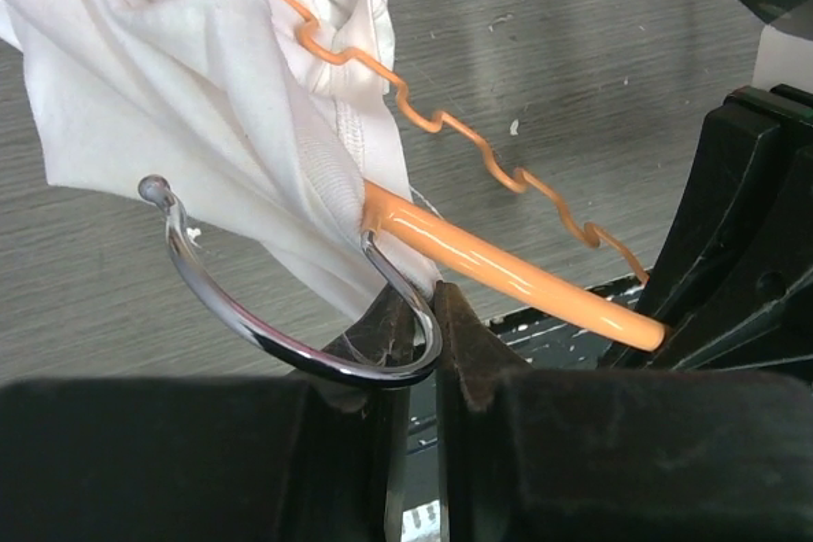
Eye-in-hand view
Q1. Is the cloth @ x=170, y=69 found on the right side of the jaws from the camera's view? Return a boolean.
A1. false

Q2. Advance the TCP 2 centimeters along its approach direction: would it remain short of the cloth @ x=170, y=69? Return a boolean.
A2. true

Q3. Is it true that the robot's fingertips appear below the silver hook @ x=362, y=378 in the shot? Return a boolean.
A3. false

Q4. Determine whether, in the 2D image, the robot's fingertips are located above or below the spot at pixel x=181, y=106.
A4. below

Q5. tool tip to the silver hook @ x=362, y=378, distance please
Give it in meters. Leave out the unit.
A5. 0.070

